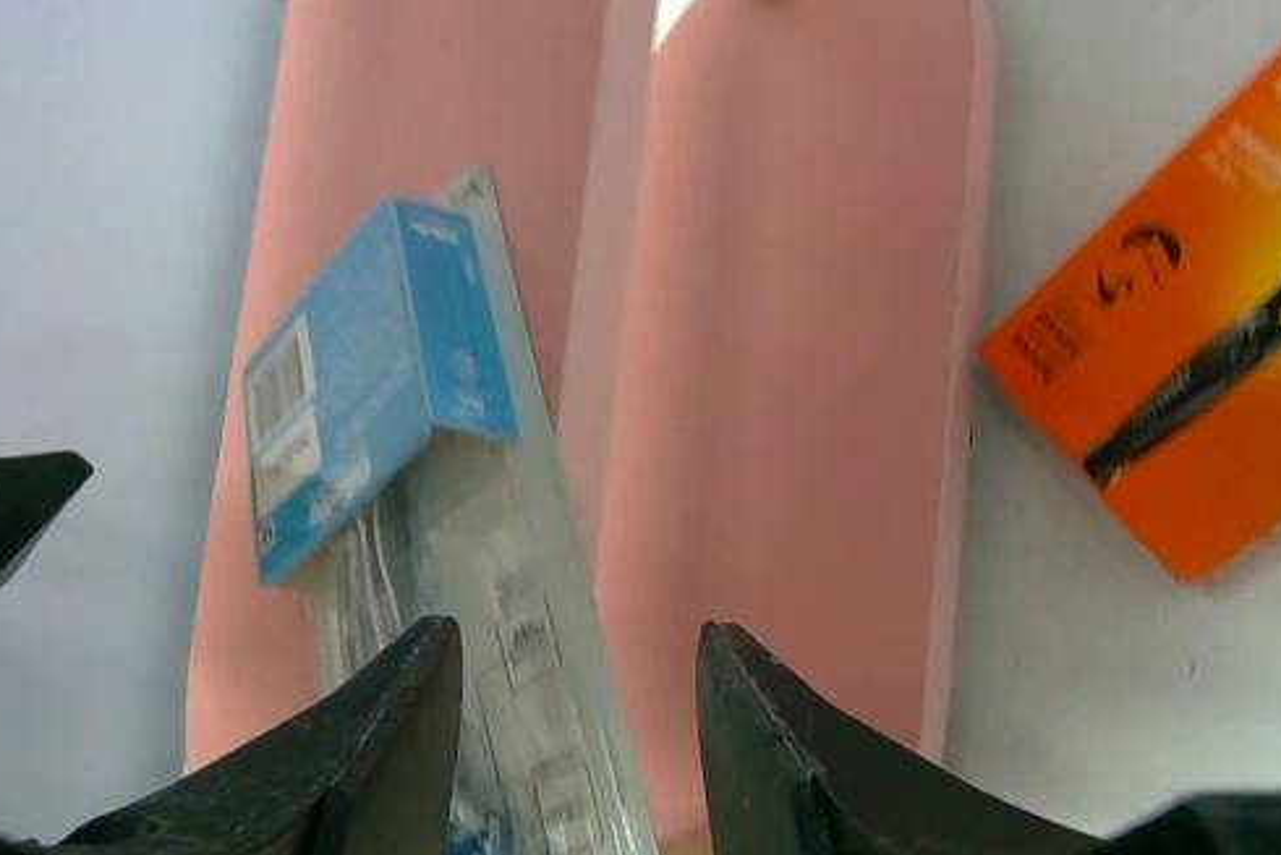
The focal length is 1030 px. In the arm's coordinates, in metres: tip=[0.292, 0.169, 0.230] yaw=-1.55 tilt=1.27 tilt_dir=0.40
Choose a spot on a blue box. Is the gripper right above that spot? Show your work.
Blue box: at (385, 356)
Going straight down, the gripper lands at: (1172, 675)
Gap right in the picture ≈ -0.080 m
Gap up in the picture ≈ 0.067 m
Picture right, in the arm's axes = (cos(yaw), sin(yaw)) = (cos(-1.55), sin(-1.55)) = (0.021, -1.000)
Picture up, in the arm's axes = (-sin(yaw), cos(yaw)) = (1.000, 0.021)
Move = gap right * picture right + gap up * picture up = -0.080 * (0.021, -1.000) + 0.067 * (1.000, 0.021) = (0.065, 0.081) m
Goal = tip + move = (0.292, 0.169) + (0.065, 0.081) = (0.357, 0.250) m
Distance to move = sqrt(0.065^2 + 0.081^2) = 0.104 m
Lined up (within 0.02 m)? 0.104 >= 0.02, so no
